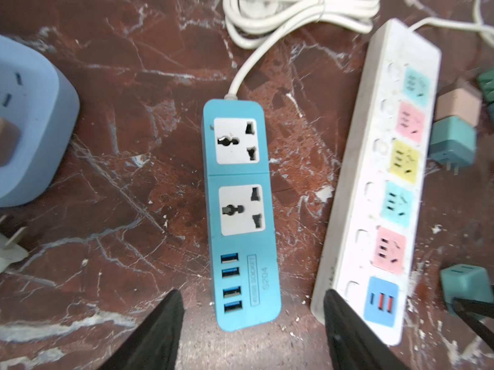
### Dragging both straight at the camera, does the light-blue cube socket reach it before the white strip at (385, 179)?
yes

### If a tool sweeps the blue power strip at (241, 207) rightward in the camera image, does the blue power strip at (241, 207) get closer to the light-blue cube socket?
no

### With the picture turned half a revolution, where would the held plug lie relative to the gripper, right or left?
left

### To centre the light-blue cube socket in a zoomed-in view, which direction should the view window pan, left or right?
left

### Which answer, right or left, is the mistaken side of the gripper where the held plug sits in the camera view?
left

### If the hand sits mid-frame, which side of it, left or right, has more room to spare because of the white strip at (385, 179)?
left

